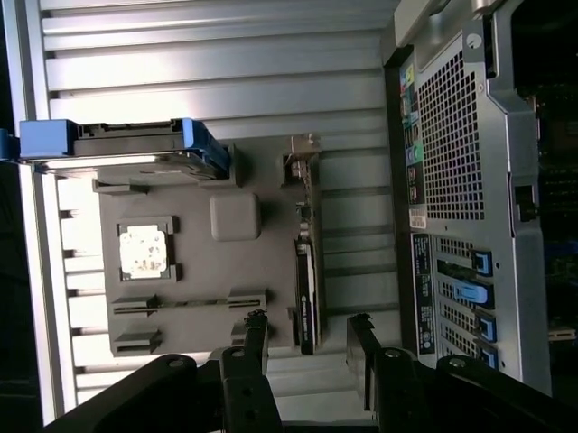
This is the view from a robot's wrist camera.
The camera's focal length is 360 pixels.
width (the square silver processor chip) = 4.4 cm.
